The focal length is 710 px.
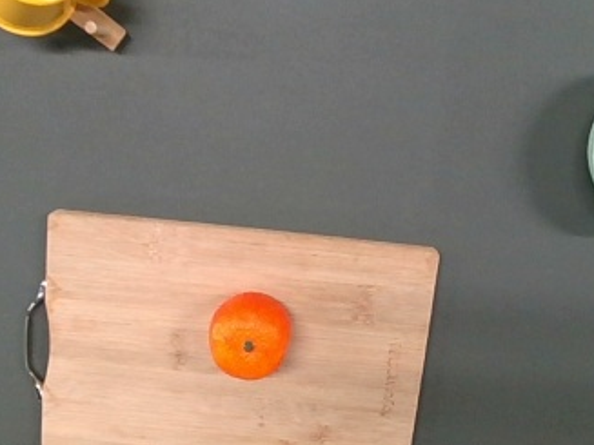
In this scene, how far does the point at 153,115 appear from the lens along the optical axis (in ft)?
1.95

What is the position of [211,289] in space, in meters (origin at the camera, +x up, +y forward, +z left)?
(-0.058, 0.608, 0.074)

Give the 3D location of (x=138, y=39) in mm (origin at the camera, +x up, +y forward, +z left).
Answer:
(152, 583, 131)

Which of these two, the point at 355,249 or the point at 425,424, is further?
the point at 425,424

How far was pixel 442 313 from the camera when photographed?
0.62 meters

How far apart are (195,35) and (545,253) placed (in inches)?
13.88

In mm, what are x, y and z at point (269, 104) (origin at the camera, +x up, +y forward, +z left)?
(99, 592, 23)

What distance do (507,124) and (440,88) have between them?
6.5 cm

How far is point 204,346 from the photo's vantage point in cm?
61.8

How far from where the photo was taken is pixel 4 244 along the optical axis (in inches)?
24.03

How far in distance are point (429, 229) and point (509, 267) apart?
79mm

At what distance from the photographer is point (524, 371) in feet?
2.07

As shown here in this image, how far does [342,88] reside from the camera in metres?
0.59

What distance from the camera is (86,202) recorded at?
1.984 feet

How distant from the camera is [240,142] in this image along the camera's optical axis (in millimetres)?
597

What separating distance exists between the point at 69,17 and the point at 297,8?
7.10 inches

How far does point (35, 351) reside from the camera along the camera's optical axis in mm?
627

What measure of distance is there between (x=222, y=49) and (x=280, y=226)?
0.16 meters

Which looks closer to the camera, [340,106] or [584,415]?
[340,106]

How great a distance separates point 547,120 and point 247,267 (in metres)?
0.28
